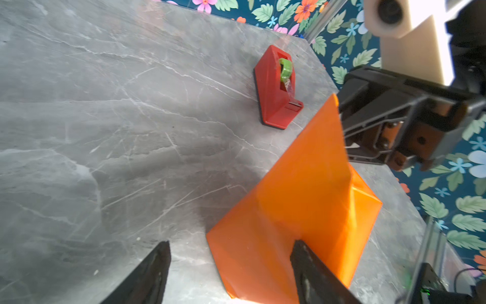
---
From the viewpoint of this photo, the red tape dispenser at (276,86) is 33.1 cm away.
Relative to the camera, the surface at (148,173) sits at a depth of 21.3 cm.
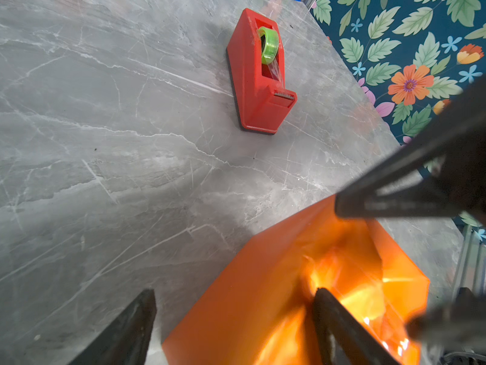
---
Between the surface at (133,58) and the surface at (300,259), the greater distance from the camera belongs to the surface at (133,58).
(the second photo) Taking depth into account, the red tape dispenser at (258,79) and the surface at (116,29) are 19.2 cm apart.
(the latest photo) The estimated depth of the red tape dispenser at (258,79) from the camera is 27.1 cm.
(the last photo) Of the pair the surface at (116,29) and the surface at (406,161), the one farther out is the surface at (116,29).
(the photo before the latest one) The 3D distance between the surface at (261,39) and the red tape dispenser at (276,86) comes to 25.9 cm.
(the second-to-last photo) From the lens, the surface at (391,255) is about 37.4 cm away.
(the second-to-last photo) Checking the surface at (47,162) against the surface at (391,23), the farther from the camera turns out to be the surface at (47,162).
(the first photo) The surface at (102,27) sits 26.8 cm from the camera.
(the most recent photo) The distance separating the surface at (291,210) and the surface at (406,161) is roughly 19.9 cm.
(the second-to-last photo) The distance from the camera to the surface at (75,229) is 16.4 cm.
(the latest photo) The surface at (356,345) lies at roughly 6.8 cm from the camera.
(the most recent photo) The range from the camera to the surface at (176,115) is 25.1 cm.
